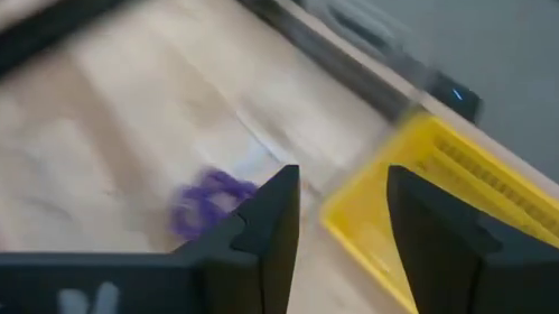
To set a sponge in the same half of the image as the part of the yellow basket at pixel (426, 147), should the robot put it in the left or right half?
Right.

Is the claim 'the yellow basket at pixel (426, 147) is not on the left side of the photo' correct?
Yes.

